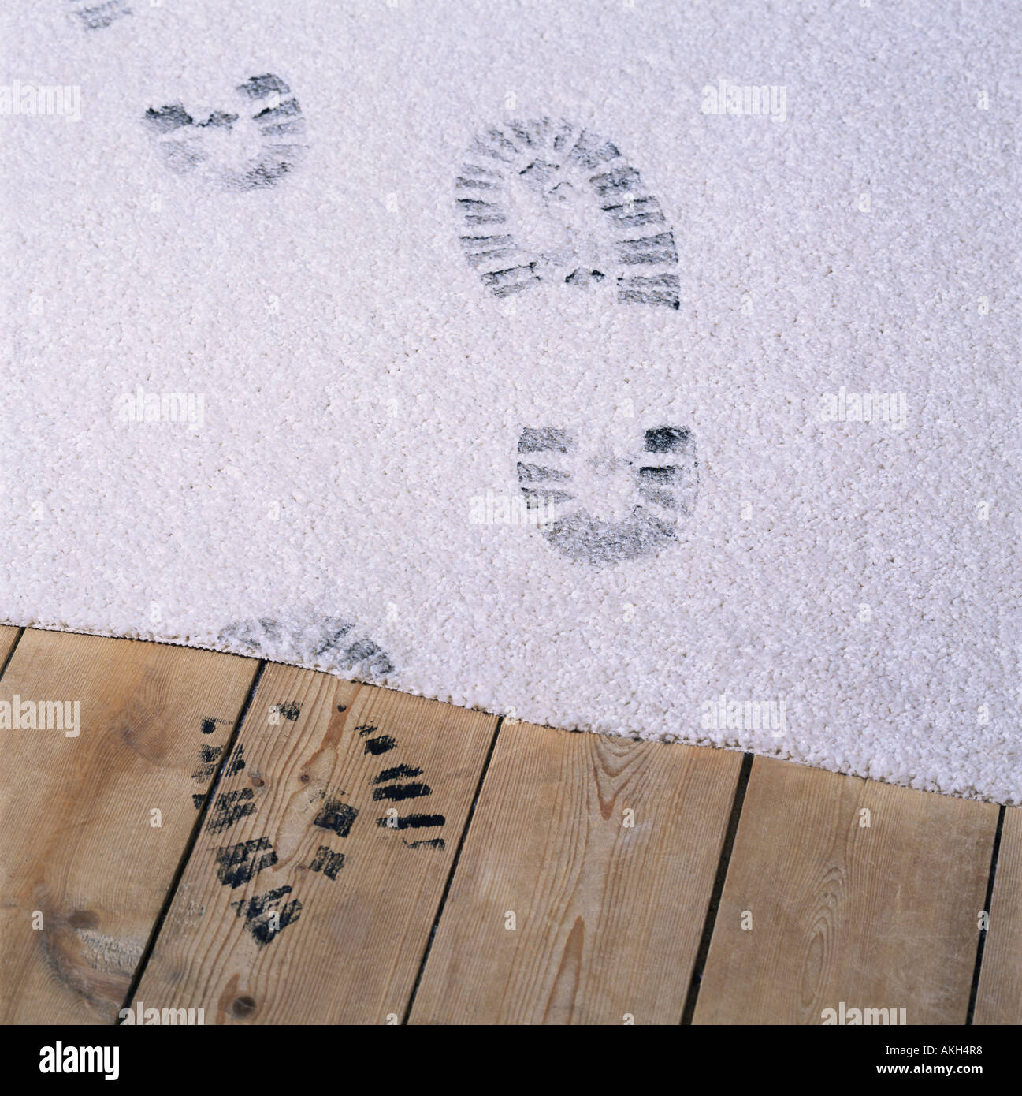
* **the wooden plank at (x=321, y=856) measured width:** 121 mm.
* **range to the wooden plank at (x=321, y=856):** 720 mm.
